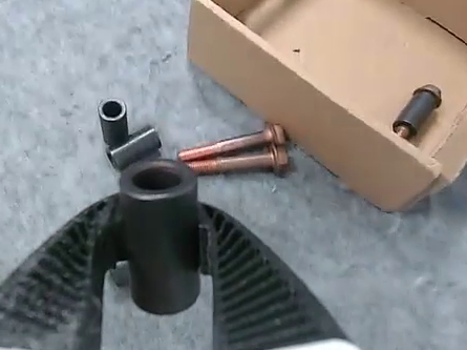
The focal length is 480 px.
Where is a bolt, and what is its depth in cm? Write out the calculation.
Pixel: (272, 134)
Endpoints: (180, 151), (284, 132)
Size in the image = sqrt((284 - 180)^2 + (151 - 132)^2) = 106 px
Real size: about 6.9 cm
Distance from the camera = focal length * real size / size in the image = 480 * 6.9 / 106 = 31.2 cm
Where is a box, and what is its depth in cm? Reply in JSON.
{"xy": [375, 7], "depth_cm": 38.5}
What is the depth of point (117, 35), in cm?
35.3
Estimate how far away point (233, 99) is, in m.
0.34
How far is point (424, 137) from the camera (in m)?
0.33
